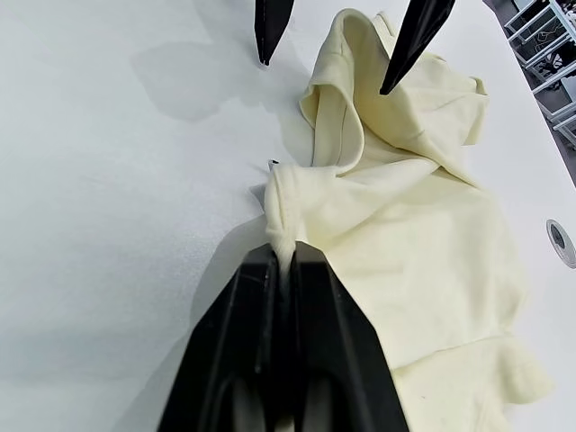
Quick one: depth of point column 312, row 187?
A) 33 millimeters B) 113 millimeters C) 61 millimeters D) 211 millimeters
B
Quick one: depth of point column 247, row 135?
A) 268 millimeters B) 148 millimeters
B
Quick one: depth of point column 486, row 294?
A) 91 millimeters B) 158 millimeters
B
Quick one: depth of point column 571, row 277?
A) 288 millimeters B) 629 millimeters C) 1370 millimeters D) 132 millimeters
A
Quick one: depth of point column 412, row 61?
A) 144 millimeters B) 490 millimeters C) 265 millimeters
A
Quick one: depth of point column 291, row 89?
A) 64 millimeters B) 182 millimeters C) 91 millimeters D) 128 millimeters
B
